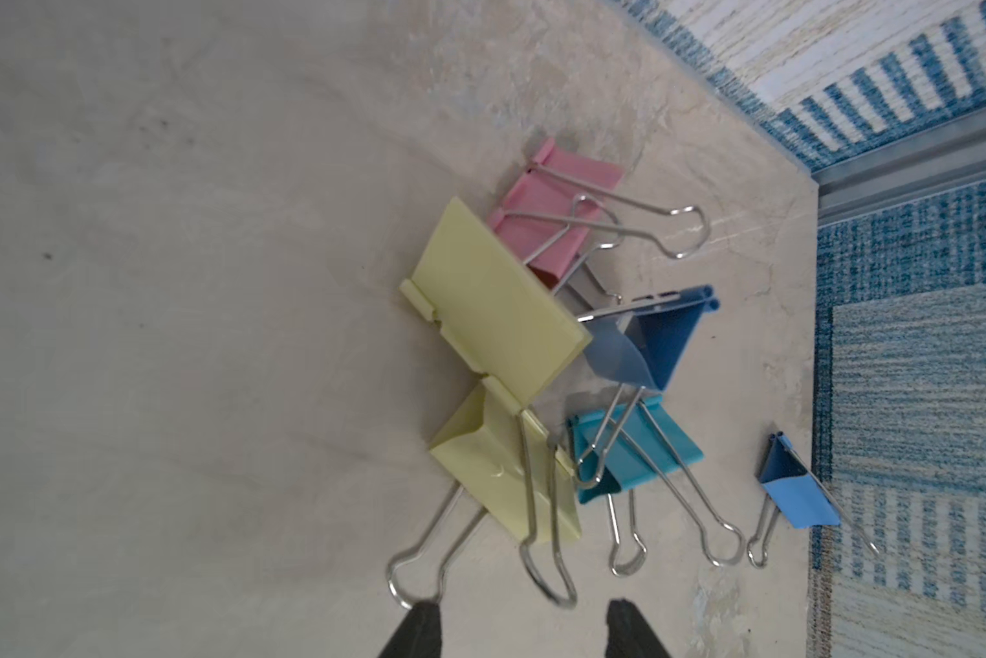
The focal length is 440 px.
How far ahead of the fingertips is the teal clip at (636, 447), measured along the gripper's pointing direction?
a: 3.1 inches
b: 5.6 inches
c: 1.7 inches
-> a
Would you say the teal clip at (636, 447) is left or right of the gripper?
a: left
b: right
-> b
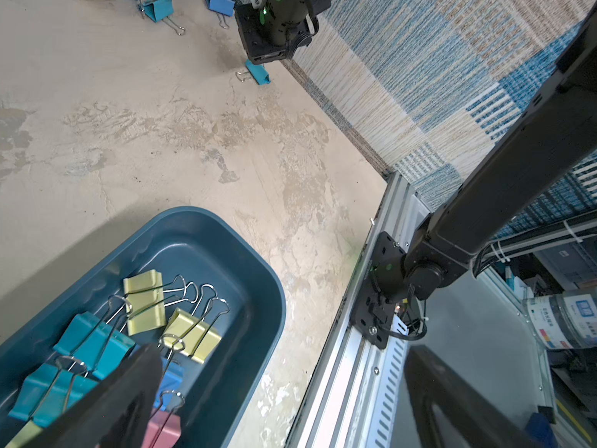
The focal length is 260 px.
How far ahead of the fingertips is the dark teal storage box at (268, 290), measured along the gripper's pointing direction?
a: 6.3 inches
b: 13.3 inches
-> a
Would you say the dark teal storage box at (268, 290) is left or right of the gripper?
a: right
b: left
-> b
